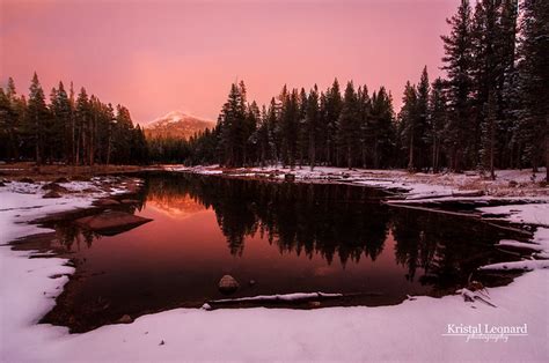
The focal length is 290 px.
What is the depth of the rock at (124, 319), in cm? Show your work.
Opposite edges: (116, 321), (133, 320)
True size ~ 35.1 cm
Apparent size = sqrt((133 - 116)**2 + (321 - 320)**2) = 17 px
Distance from the camera = focal length * true size / apparent size = 290 * 35.1 / 17 = 598.8 cm
